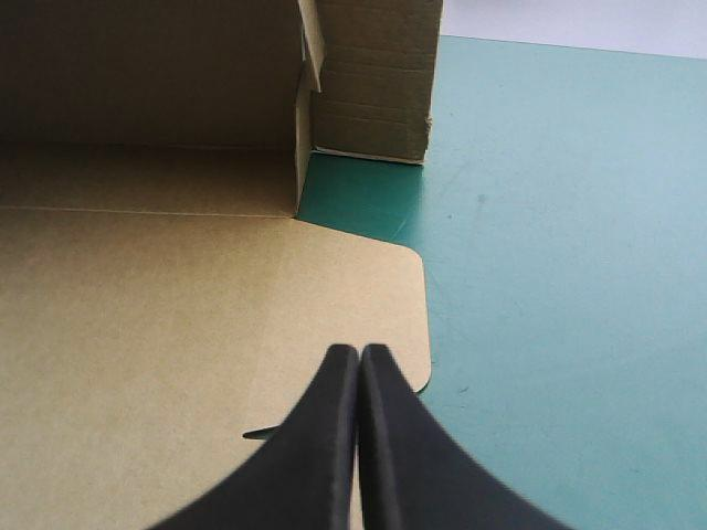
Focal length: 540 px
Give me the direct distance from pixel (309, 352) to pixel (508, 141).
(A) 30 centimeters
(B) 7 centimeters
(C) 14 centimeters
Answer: A
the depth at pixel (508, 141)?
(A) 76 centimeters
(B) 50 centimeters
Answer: B
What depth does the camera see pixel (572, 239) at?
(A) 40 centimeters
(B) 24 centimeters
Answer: A
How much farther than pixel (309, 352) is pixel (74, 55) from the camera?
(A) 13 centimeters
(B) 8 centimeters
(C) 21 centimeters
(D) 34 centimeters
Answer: B
